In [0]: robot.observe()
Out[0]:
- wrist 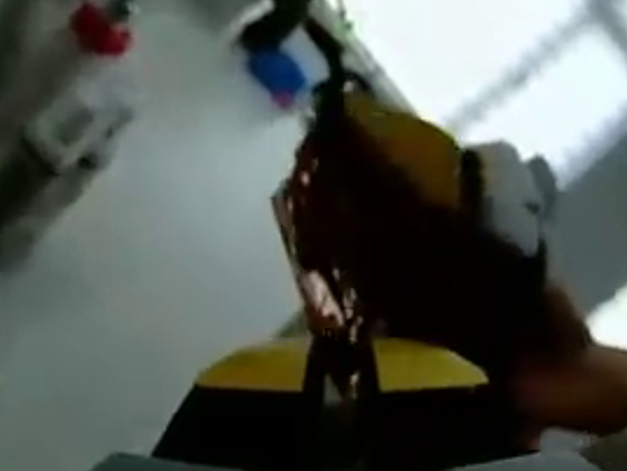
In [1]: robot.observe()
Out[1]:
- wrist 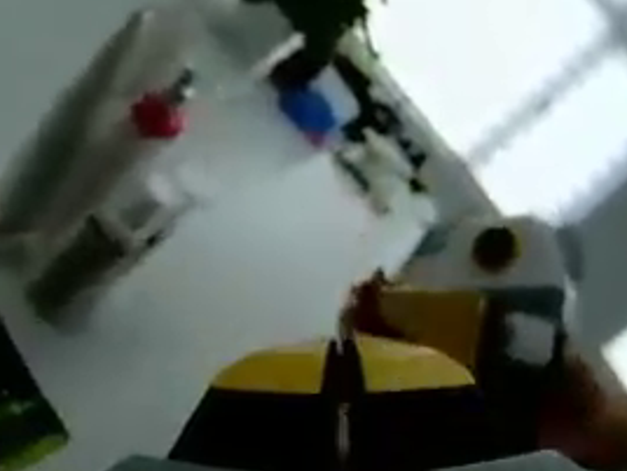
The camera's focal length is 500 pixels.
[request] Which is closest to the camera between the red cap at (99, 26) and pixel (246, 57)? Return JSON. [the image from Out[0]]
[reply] {"answer": "red cap at (99, 26)"}
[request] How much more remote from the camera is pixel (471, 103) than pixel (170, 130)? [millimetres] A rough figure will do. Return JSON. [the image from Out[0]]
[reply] {"answer_mm": 1674}
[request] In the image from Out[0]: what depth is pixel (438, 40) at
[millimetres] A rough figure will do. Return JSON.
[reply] {"answer_mm": 2151}
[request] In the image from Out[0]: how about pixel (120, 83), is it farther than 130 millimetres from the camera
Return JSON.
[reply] {"answer": true}
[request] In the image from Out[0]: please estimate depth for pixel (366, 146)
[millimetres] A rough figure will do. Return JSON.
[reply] {"answer_mm": 130}
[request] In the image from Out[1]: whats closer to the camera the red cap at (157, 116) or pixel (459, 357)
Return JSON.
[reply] {"answer": "pixel (459, 357)"}
